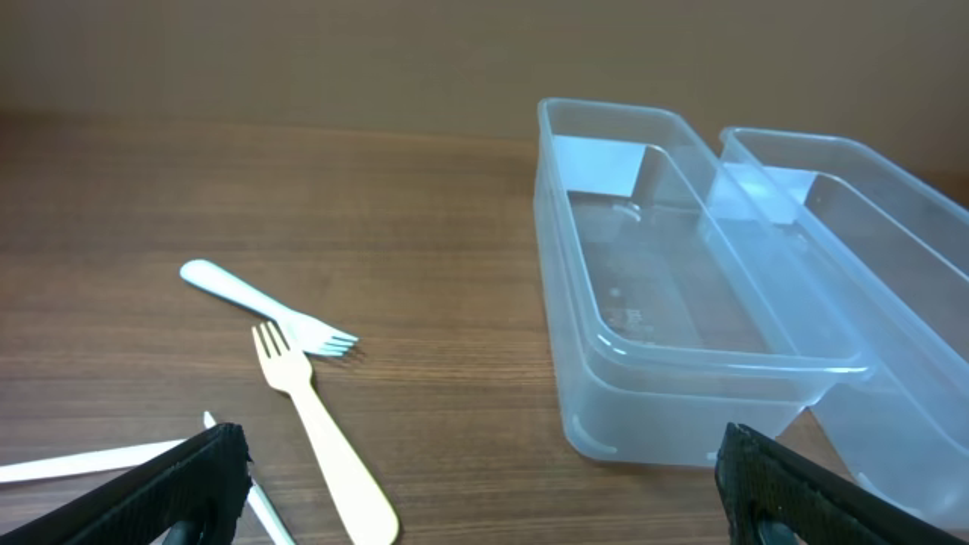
> If the next step is backing off from the cream fork near (x=365, y=509), which way, left or right in the camera image, should the gripper head? Format: JSON
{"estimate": "right"}
> Measured horizontally, which side edge of the photo is a longer distance from the white plastic fork near (x=321, y=339): left or right? Format: JSON
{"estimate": "right"}
